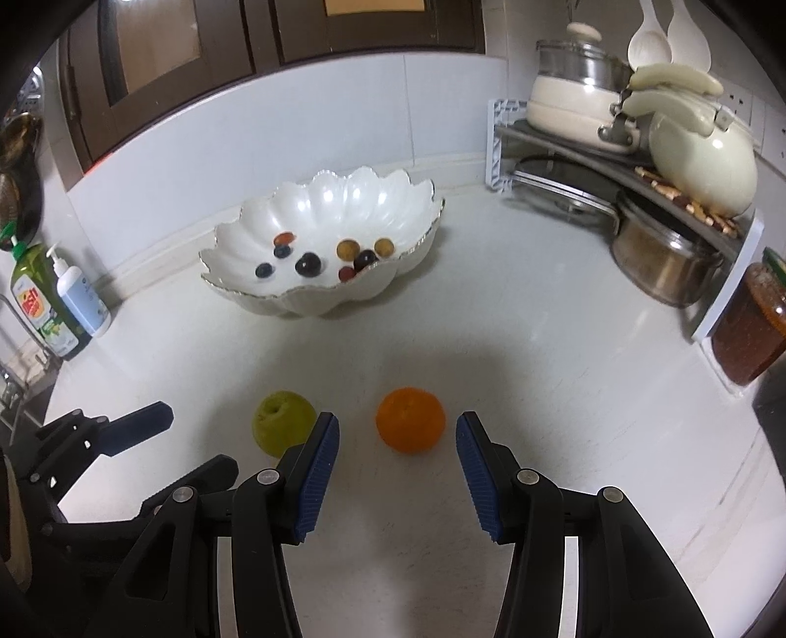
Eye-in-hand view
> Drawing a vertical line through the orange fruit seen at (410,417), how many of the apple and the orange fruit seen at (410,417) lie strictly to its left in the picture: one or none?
one
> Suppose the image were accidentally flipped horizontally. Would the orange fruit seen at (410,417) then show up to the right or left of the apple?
left
